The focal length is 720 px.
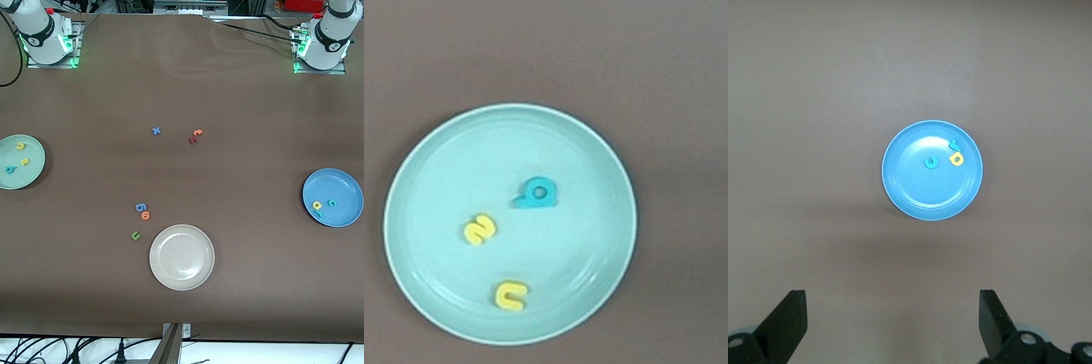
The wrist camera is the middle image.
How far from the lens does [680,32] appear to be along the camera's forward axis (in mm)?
578

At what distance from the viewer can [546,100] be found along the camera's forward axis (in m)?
0.573

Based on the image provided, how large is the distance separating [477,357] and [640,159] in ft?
0.704

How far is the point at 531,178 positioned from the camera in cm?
58.1

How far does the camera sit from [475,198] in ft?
1.896

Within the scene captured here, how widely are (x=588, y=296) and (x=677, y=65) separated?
0.195 metres

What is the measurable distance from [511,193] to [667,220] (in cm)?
13.2

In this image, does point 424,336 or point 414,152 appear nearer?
point 414,152

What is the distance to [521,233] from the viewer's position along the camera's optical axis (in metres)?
0.592

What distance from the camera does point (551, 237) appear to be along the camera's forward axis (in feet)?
1.956

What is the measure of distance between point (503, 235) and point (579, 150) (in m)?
0.092

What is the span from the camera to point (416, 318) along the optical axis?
0.597 meters

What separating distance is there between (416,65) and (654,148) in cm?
20.1

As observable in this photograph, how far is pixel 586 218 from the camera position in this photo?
1.957 ft

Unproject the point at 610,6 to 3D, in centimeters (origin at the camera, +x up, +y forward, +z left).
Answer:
(13.4, 56.4, -4.7)

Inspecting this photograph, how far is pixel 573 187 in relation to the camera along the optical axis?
0.589m

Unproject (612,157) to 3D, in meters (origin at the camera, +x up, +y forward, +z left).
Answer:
(0.018, 0.566, -0.048)

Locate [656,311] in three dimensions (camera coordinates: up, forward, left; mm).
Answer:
(-109, 631, -91)

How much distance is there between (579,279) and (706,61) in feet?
0.652
